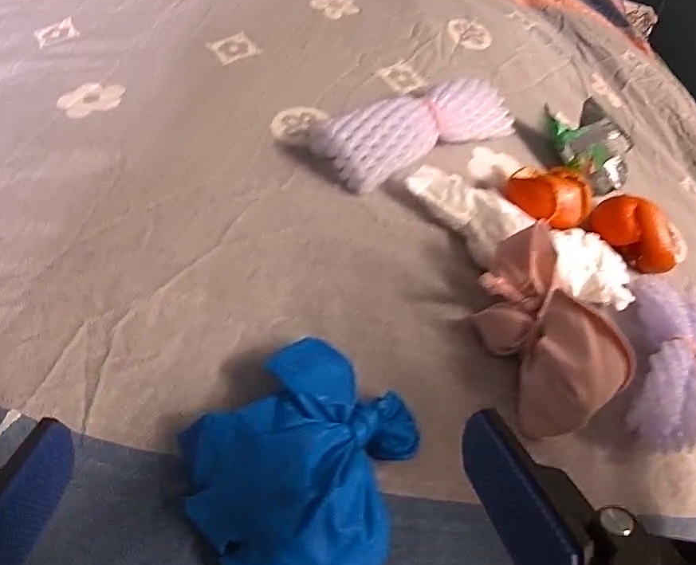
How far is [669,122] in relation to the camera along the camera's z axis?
431 millimetres

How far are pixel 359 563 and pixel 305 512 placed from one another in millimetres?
26

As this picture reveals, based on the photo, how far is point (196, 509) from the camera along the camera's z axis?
0.139m

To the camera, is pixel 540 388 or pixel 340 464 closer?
pixel 340 464

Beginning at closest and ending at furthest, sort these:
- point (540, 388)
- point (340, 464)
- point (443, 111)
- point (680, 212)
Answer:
1. point (340, 464)
2. point (540, 388)
3. point (443, 111)
4. point (680, 212)

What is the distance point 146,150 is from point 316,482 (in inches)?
8.40

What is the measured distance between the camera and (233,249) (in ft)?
0.764

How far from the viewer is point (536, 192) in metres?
0.275

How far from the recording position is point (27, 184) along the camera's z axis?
0.226m

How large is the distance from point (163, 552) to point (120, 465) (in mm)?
36

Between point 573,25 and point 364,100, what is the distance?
0.384 metres

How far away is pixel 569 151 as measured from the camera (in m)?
0.328

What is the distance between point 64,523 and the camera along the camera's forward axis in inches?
5.20

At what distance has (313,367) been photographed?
18.0cm

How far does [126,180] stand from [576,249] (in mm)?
260

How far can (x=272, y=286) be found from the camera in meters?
0.224

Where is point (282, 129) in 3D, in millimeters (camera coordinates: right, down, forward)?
(-40, -97, 299)

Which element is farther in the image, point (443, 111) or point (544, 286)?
point (443, 111)

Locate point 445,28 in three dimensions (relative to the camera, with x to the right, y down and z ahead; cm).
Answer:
(10.0, -23.9, 41.7)

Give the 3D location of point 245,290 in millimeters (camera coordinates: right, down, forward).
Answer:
(-47, 4, 220)

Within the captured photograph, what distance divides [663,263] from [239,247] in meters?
0.276

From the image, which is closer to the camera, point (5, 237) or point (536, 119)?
point (5, 237)

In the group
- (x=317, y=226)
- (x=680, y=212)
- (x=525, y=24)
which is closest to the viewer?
(x=317, y=226)
